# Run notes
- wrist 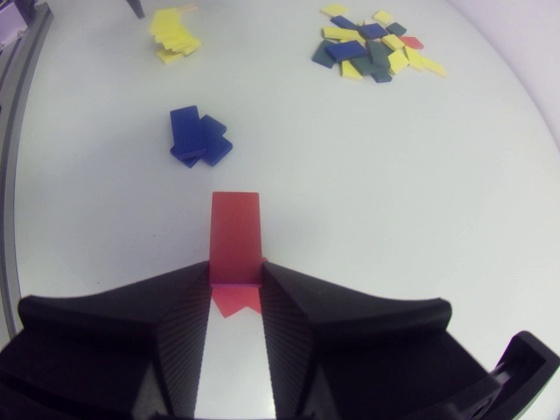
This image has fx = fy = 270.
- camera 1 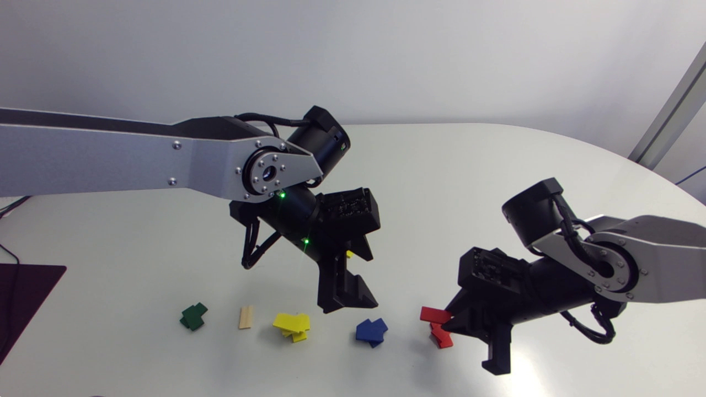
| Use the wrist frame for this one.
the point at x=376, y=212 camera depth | 19 cm. |
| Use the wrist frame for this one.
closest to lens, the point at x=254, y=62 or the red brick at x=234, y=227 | The red brick at x=234, y=227. |
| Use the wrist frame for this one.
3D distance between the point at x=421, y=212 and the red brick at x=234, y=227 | 16 cm. |
